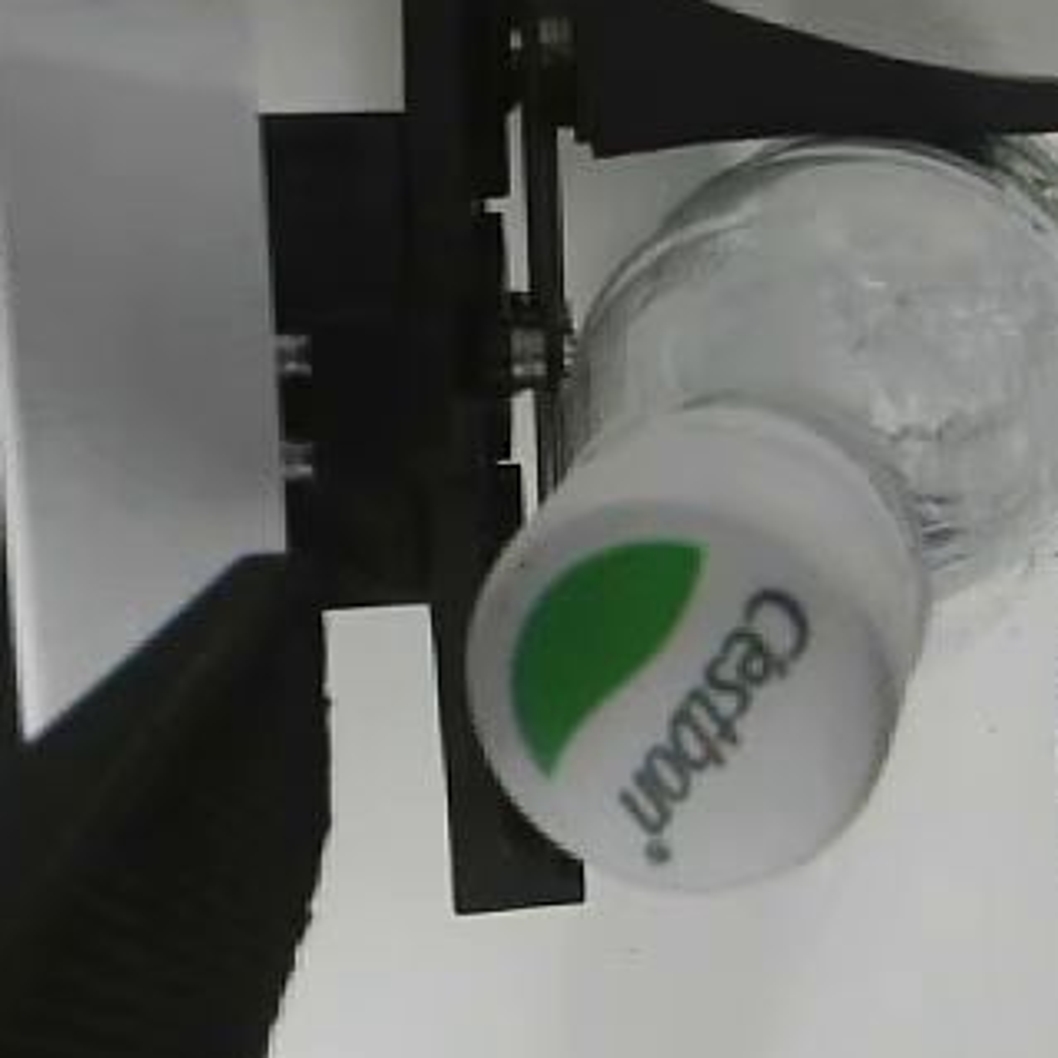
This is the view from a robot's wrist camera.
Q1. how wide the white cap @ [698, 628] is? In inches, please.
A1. 1.3

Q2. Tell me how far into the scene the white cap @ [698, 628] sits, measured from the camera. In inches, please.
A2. 4.6

